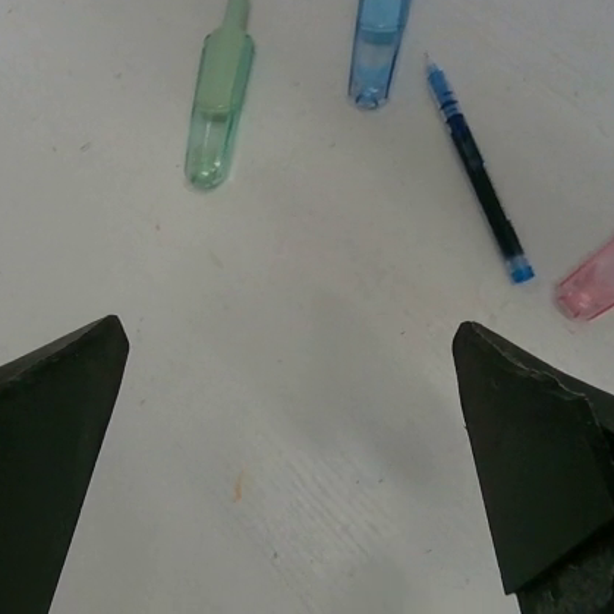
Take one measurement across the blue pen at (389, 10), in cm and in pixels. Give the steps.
Physical span ≈ 2.5 cm
Edge pixels: (359, 5), (408, 14)
Apparent span = √((408 - 359)² + (14 - 5)²) = 50 px
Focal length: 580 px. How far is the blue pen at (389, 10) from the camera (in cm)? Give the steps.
Distance = focal length × physical span / apparent span = 580 × 2.5 / 50 = 29.0 cm
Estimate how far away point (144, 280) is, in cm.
29.5
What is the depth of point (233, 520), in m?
0.263
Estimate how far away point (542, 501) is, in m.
0.096
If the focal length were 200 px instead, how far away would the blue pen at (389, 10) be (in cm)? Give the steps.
Distance = focal length × physical span / apparent span = 200 × 2.5 / 50 = 10.0 cm
